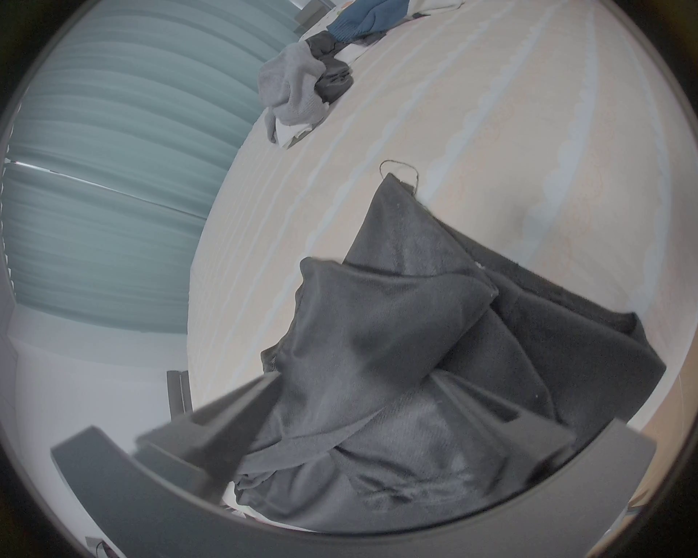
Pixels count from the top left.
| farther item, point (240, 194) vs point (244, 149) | point (244, 149) |
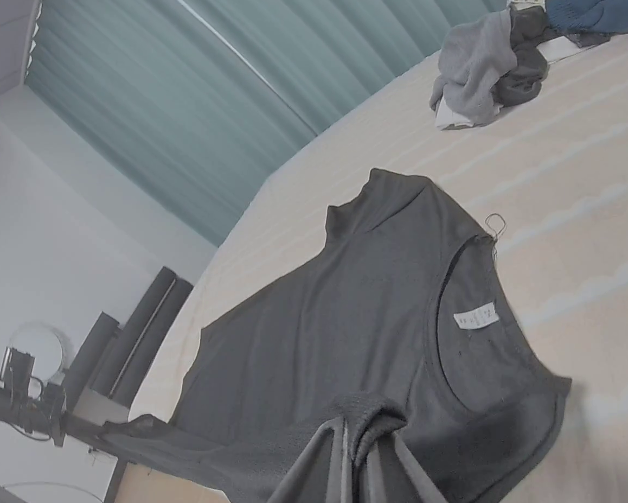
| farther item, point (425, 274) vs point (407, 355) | point (425, 274) |
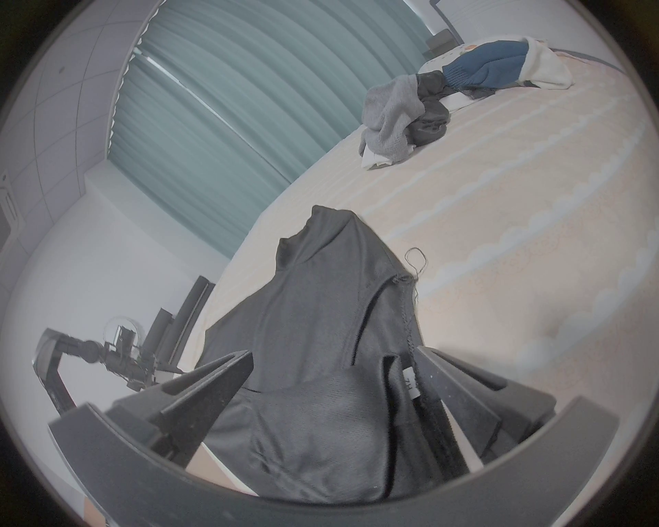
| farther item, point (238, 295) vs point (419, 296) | point (238, 295) |
